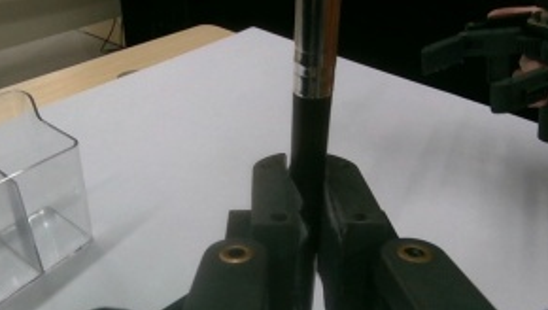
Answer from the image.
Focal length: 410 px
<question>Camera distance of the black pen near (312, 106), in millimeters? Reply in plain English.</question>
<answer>Looks like 81 mm.</answer>
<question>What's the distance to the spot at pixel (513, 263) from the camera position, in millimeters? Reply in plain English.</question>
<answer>Close to 337 mm.</answer>
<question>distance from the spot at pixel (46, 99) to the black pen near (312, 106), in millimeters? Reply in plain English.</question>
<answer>Straight line: 491 mm.</answer>
